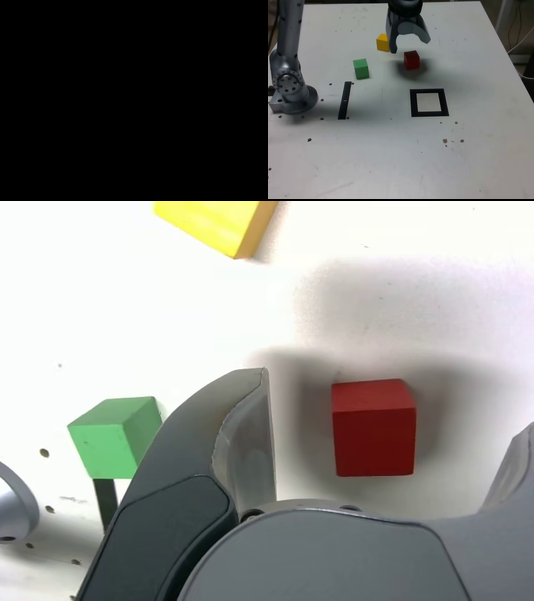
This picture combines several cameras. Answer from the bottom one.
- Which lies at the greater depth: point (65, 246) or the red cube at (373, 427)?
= point (65, 246)
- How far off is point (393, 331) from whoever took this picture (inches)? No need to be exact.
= 7
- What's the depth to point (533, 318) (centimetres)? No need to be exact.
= 16
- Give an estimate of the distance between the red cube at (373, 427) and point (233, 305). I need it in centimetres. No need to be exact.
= 10
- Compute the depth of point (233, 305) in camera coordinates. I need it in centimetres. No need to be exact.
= 19
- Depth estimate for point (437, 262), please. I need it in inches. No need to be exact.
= 6
